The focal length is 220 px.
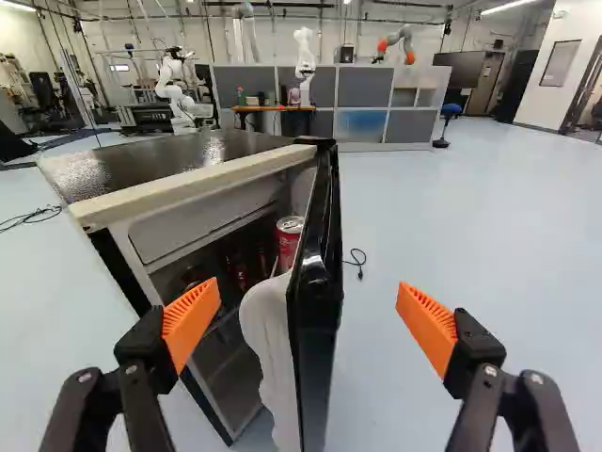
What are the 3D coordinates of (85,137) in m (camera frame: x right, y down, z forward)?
(-5.177, -2.273, 5.043)

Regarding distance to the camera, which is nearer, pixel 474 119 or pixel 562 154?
pixel 562 154

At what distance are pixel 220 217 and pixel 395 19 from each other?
9.34m

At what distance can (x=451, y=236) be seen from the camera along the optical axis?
1.68 metres

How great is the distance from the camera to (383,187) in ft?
8.20

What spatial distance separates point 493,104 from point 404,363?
986.8cm

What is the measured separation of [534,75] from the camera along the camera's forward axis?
5.71 m

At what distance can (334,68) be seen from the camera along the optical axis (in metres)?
3.15

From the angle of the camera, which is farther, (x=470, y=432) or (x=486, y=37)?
(x=486, y=37)

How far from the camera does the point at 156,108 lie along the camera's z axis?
481.7 cm

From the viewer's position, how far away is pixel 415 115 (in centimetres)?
364.6

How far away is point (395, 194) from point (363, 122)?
6.174 ft

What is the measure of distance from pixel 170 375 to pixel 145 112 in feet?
21.29

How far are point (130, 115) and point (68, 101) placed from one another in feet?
8.86

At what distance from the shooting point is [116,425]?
0.70 m

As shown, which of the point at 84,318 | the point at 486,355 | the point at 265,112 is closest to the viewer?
the point at 486,355

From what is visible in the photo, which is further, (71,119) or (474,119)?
(474,119)

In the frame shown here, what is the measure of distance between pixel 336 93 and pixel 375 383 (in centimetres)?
366.2

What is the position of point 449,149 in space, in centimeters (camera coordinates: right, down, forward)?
(253.3, -156.8, 405.6)

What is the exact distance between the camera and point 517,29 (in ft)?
20.87

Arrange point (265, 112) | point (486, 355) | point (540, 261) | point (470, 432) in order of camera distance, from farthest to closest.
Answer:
point (265, 112) → point (540, 261) → point (486, 355) → point (470, 432)

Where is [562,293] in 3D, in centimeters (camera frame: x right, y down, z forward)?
(142.0, 32.3, 121.8)

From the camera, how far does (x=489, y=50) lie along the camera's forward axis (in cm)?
650.9
